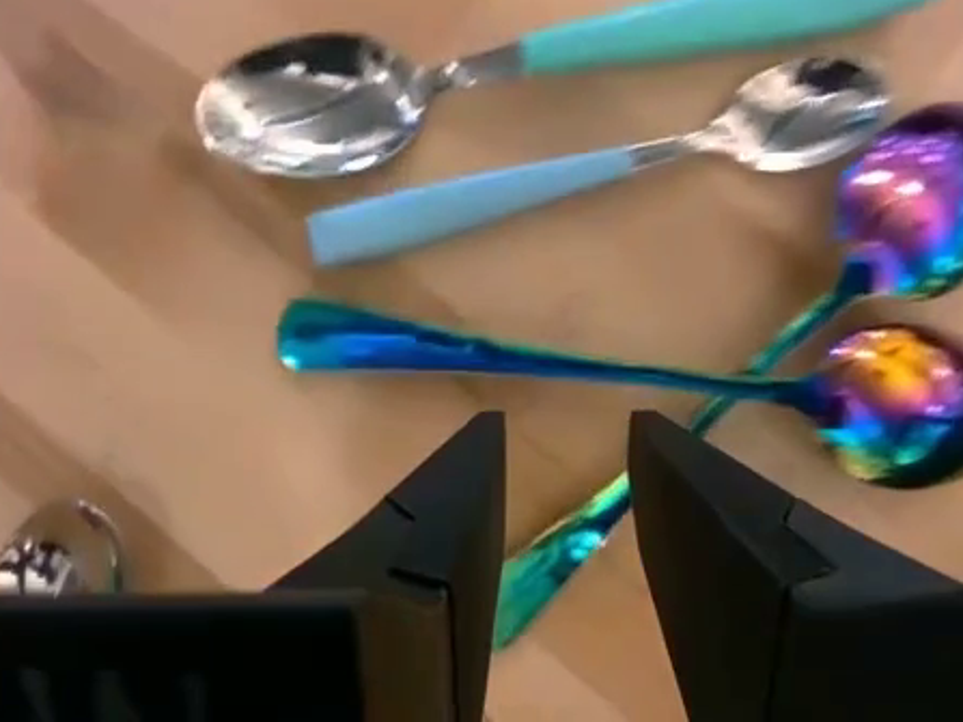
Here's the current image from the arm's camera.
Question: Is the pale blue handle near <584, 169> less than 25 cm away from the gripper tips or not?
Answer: Yes

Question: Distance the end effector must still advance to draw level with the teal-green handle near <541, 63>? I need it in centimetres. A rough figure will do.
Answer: ~11 cm

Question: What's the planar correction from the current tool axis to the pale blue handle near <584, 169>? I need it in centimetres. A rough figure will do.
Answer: Right 1 cm / up 3 cm

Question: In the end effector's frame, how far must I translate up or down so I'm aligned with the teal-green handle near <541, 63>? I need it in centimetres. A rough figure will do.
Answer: Up 6 cm

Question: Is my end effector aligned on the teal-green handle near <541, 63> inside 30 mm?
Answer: No

